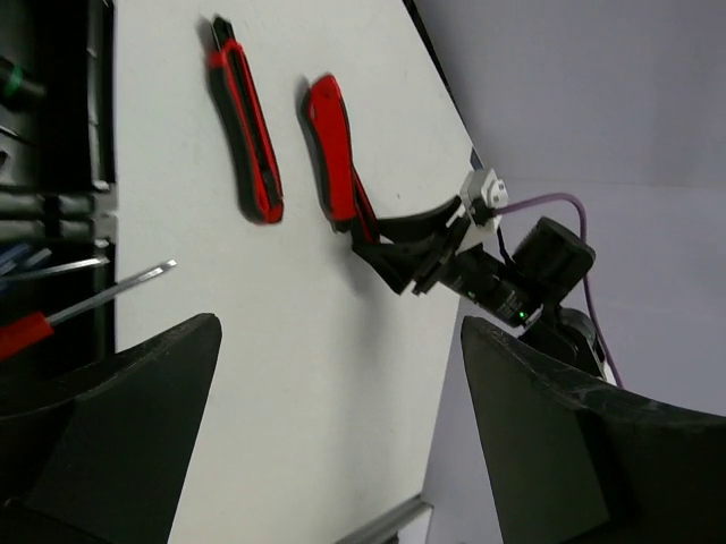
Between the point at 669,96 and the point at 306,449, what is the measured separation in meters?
0.71

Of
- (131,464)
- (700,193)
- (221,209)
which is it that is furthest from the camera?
(700,193)

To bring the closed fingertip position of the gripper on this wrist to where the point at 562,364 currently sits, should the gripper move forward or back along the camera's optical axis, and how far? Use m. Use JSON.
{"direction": "back", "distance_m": 0.052}

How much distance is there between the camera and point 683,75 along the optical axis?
609 mm

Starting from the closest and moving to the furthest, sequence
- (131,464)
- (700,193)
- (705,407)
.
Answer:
1. (131,464)
2. (705,407)
3. (700,193)

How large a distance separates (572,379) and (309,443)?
461mm

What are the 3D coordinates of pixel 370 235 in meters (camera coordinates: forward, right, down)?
(0.521, 0.018, -0.048)

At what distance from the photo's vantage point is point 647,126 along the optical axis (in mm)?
724

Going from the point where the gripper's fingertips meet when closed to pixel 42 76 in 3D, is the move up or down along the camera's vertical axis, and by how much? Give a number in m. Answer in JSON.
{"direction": "up", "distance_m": 0.118}

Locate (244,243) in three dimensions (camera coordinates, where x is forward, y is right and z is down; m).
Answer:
(0.378, -0.093, -0.028)

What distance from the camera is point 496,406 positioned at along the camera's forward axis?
113mm

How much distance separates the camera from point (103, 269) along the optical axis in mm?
232

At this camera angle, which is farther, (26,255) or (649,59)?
(649,59)

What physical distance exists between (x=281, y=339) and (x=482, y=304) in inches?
8.68

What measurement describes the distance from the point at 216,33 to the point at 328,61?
0.16m

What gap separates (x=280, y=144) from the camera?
1.311 ft

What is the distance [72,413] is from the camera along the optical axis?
0.07 metres

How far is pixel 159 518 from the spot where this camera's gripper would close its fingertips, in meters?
0.07

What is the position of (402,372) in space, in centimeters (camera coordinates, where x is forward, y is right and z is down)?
(72.1, 7.7, 15.6)

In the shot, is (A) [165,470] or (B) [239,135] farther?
(B) [239,135]

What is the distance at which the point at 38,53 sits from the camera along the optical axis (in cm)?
22.5

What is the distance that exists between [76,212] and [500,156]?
2.938ft

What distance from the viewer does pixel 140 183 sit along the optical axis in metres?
0.29

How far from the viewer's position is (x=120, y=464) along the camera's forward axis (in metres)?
0.09

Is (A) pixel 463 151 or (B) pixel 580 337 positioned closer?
(B) pixel 580 337

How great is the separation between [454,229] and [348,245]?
127 mm

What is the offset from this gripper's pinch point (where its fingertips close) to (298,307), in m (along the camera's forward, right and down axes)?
(0.308, -0.052, 0.016)
